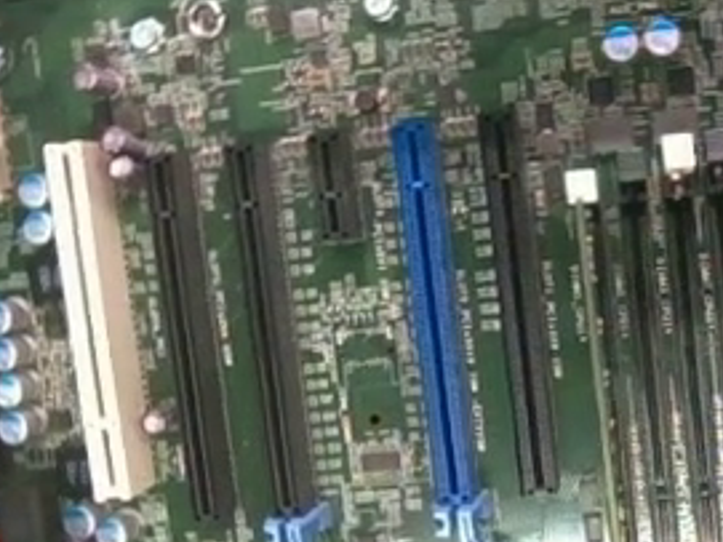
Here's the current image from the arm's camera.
> Distance from pixel 526,401 to the motherboard at pixel 374,62? (Unit: millimetres)
89 millimeters
> From the camera, how far is pixel 398,359? (Unit: millimetres)
259 millimeters
> What's the camera's distance to the motherboard at pixel 374,62? (Unit: millimetres)
255 millimeters
> How far is pixel 526,401 from me, looking through this camera? (Unit: millimetres)
247 millimeters
> Any idea how far pixel 430,369 is from pixel 305,319? (Unit: millimetres)
36 millimeters
> If you stretched a string from pixel 364,113 straight to pixel 713,425, how long would it be? (Unit: millimetres)
111 millimeters
> Estimate depth: pixel 718,449. (Unit: millimetres)
238 millimeters
